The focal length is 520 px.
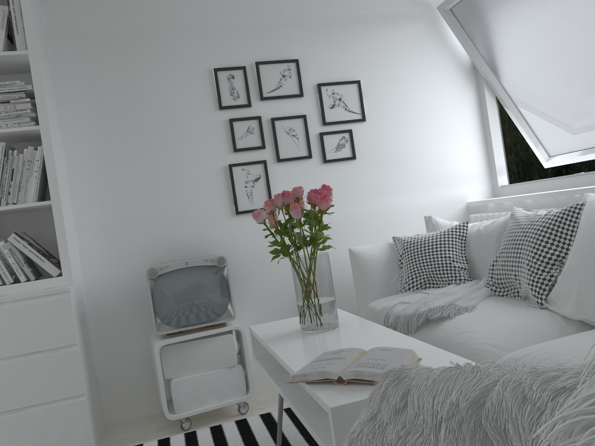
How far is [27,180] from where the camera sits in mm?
2590

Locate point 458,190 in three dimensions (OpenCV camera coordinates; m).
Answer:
(1.09, -0.22, 3.49)

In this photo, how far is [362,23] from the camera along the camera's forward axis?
11.0ft

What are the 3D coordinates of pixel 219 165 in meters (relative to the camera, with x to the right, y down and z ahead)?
(-0.47, -0.34, 3.08)

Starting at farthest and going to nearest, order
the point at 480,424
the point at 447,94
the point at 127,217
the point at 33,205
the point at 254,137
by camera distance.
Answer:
the point at 447,94 > the point at 254,137 > the point at 127,217 > the point at 33,205 > the point at 480,424

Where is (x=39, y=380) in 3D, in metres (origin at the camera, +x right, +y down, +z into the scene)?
(-1.20, 0.73, 2.40)

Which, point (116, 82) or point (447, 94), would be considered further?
point (447, 94)

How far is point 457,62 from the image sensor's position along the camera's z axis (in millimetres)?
3520

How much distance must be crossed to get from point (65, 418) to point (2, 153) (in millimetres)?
1324

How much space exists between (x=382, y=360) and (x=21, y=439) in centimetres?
187

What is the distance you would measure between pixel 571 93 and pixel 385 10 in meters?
1.26

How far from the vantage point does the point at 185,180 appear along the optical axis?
9.94ft

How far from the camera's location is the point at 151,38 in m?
3.01

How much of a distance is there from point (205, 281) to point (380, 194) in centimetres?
132

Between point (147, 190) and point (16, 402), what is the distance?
4.12 ft

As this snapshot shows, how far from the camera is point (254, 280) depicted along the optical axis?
3118mm

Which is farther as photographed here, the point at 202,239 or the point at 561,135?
the point at 561,135

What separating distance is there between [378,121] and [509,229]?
1.20 meters

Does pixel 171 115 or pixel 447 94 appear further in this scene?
pixel 447 94

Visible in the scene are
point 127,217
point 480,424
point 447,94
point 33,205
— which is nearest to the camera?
point 480,424

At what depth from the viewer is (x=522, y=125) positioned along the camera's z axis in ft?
11.5

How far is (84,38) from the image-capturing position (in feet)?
9.55

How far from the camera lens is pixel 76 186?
2877mm
